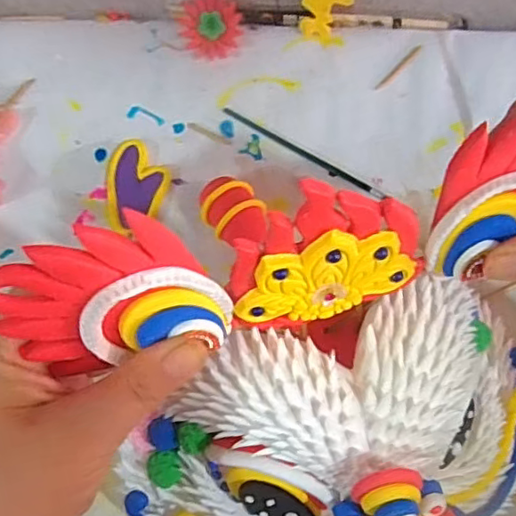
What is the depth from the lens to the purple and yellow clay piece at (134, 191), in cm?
42.3
